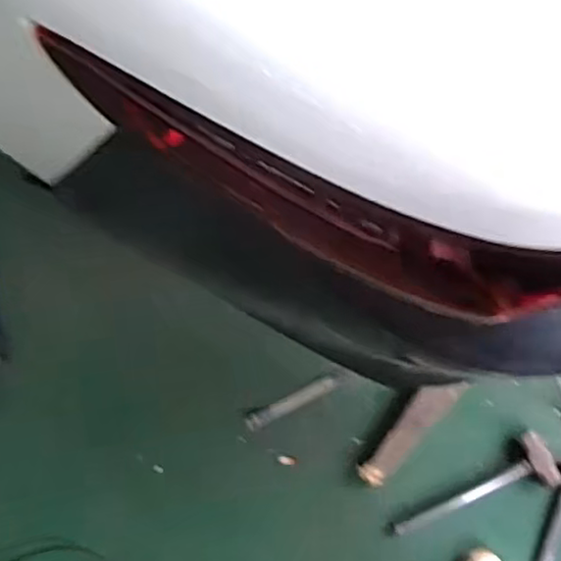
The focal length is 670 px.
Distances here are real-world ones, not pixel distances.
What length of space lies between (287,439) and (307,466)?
0.066 metres

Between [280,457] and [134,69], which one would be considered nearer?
[134,69]

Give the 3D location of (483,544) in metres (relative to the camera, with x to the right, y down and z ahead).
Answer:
(0.385, 0.505, 1.211)

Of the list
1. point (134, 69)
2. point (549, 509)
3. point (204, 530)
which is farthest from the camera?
point (204, 530)

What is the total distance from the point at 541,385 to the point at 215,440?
25.37 inches

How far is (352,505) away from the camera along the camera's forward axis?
1.283 meters

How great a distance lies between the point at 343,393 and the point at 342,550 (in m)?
0.313

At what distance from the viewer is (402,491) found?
1.249m

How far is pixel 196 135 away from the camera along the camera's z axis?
1.341 ft

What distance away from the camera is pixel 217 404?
50.94 inches

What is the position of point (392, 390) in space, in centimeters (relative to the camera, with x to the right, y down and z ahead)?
(21.6, 21.4, 126.0)

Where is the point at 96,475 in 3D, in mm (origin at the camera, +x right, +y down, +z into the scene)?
(-356, 384, 1326)

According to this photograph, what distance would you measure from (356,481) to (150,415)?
416 mm

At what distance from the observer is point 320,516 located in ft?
4.275

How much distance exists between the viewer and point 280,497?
4.330ft

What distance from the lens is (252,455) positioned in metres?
1.327

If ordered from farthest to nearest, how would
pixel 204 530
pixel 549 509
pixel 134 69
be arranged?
1. pixel 204 530
2. pixel 549 509
3. pixel 134 69

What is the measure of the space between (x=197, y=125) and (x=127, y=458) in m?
1.054

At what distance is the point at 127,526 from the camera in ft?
4.397

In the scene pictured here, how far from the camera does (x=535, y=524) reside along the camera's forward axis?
119.8 centimetres

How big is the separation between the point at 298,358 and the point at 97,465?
0.443 meters

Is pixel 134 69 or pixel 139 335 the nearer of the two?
pixel 134 69

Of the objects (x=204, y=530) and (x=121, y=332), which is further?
(x=204, y=530)
